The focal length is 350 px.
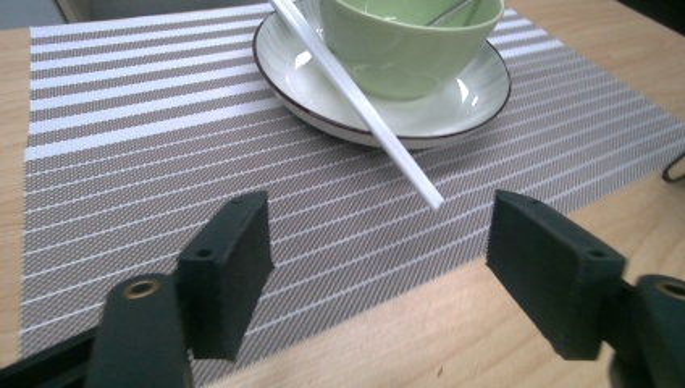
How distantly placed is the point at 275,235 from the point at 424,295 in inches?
3.20

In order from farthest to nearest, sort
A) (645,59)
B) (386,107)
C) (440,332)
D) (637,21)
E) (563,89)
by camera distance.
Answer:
(637,21), (645,59), (563,89), (386,107), (440,332)

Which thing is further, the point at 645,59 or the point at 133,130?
the point at 645,59

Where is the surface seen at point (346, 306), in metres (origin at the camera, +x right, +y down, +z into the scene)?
(0.002, 0.053, 0.165)

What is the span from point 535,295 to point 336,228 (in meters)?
0.118

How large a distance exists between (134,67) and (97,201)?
0.405 feet

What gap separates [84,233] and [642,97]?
42.8 centimetres

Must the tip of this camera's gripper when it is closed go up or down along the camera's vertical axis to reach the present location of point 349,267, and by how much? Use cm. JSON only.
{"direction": "down", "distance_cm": 3.0}

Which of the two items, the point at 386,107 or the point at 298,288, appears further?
the point at 386,107

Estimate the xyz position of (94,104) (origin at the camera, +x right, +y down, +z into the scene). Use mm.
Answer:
(-164, -59, 229)

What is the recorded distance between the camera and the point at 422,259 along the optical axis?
18.5cm

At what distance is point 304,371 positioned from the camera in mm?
147

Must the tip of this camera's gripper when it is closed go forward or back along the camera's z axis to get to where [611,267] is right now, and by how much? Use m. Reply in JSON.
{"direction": "back", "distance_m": 0.046}

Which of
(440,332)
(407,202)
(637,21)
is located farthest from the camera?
(637,21)

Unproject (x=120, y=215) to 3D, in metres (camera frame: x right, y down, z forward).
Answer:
(-0.116, 0.011, 0.181)

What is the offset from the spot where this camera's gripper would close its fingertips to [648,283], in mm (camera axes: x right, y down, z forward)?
(47, 9, -49)

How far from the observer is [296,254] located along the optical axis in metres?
0.179

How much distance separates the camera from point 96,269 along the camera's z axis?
163mm

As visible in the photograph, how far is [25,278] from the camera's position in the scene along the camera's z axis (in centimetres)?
15.7

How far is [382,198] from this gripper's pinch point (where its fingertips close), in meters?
0.094

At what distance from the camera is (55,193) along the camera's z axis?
0.185 meters

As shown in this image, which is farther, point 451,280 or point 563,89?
point 563,89

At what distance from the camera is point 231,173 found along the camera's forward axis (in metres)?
0.206

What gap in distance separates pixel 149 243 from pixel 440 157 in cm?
17.8

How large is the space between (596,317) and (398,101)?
19.9cm

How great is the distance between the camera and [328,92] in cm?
25.0

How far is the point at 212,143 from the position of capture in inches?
8.62
